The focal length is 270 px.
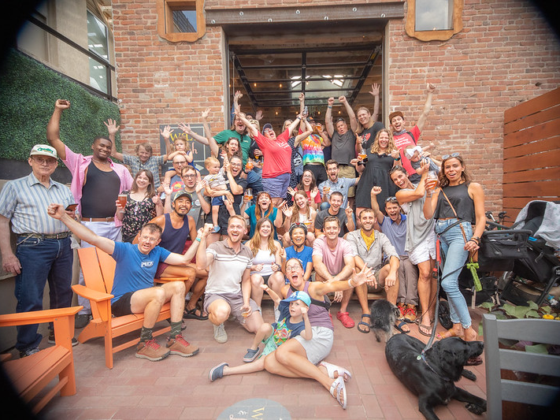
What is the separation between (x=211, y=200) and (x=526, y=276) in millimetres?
4345

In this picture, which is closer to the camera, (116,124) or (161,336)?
(161,336)

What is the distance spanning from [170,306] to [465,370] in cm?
311

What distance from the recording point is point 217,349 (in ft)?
9.99

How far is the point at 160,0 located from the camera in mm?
5611

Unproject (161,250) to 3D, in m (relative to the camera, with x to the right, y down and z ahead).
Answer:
(-1.43, 0.49, 3.35)

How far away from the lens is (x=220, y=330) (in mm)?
3216

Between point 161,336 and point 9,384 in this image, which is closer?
point 9,384

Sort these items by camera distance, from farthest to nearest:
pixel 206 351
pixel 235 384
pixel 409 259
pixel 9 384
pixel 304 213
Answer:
pixel 304 213 > pixel 409 259 > pixel 206 351 > pixel 235 384 > pixel 9 384

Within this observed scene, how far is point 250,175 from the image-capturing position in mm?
4661

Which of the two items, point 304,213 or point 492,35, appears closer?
point 304,213

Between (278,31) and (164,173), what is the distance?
3.92 meters

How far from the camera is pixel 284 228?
440cm

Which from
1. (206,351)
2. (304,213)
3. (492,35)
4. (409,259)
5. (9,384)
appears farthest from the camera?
(492,35)

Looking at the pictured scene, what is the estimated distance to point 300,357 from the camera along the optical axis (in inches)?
95.2

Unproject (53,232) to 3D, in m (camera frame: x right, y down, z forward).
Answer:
(-2.46, 0.25, 3.07)

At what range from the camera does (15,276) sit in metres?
3.23

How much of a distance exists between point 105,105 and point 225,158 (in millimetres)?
2868

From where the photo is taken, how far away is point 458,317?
3028mm

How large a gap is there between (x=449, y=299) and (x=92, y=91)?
679cm

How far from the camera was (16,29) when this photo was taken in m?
3.61

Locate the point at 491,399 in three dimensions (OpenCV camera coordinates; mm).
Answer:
(1193, 1063, 1452)

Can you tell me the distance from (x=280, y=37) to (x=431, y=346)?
6.36 m
